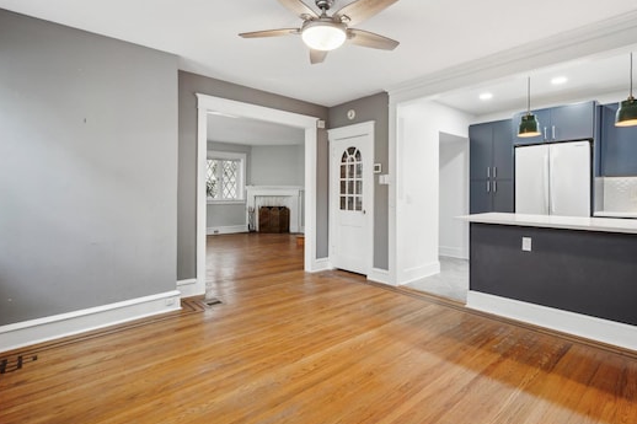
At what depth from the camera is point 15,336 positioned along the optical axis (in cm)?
279

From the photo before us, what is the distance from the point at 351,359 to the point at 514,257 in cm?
195

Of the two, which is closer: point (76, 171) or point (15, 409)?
point (15, 409)

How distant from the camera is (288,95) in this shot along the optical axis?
15.5 feet

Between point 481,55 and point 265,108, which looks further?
point 265,108

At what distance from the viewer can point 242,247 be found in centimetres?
736

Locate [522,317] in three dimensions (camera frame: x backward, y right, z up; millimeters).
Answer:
(-3085, 1959, -1005)

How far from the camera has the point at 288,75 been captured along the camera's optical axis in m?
3.89

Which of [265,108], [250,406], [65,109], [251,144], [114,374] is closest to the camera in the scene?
[250,406]

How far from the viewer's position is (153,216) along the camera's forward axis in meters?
3.40

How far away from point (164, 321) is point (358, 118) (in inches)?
138

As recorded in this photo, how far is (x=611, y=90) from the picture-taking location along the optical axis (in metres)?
4.13

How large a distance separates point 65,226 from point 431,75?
12.9 ft

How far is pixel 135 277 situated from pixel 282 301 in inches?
57.6

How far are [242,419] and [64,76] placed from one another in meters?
3.03

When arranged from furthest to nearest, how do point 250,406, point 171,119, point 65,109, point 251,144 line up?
1. point 251,144
2. point 171,119
3. point 65,109
4. point 250,406

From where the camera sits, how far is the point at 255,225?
10011 millimetres

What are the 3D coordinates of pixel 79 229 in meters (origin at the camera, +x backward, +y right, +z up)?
(-3.02, -2.05, -0.13)

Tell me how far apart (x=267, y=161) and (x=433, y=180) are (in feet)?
20.2

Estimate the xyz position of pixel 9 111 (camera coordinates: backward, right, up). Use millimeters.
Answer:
(-2695, -2379, 793)

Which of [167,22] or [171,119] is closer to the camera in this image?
[167,22]

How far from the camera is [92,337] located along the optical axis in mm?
2970

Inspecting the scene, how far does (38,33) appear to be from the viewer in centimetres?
278
